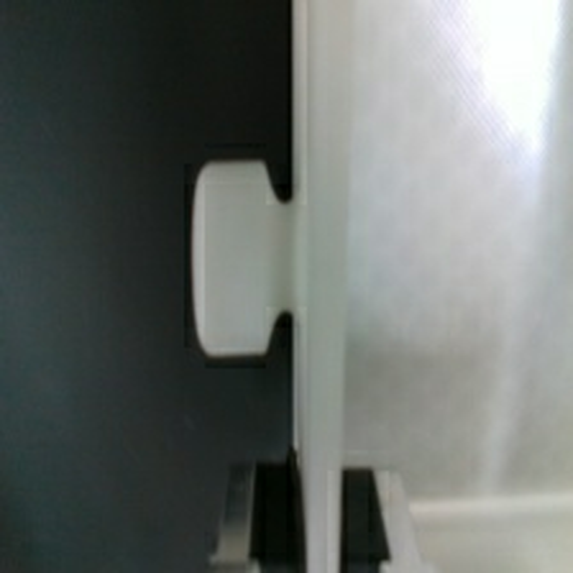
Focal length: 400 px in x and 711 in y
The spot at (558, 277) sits 11.9 cm from the camera.
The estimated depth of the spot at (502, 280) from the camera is 11.9 cm.
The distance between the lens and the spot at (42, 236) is 11.4 cm.
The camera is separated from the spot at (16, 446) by 13.0 cm.
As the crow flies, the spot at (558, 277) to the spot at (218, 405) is 10.4 cm.
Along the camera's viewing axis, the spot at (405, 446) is 13.1 cm out.
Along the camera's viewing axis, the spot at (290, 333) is 12.2 cm out.
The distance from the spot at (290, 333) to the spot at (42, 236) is 7.2 cm.
